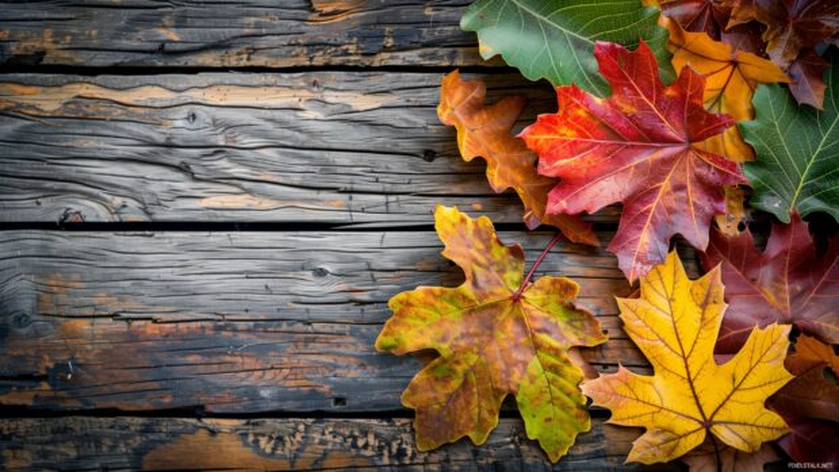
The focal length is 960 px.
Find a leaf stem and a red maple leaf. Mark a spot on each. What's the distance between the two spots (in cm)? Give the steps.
Leaf stem: at (535, 267), depth ≈ 45.8 cm
Red maple leaf: at (638, 154), depth ≈ 45.1 cm
Offset in the image plane ≈ 7.1 cm
Depth offset = 45.8 − 45.1 = 0.7 cm
Distance = √(offset in the image plane² + depth offset²) = √(7.1² + 0.7²) = 7.1 cm
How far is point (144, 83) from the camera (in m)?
0.493
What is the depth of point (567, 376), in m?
0.453
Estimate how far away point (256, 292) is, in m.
0.482
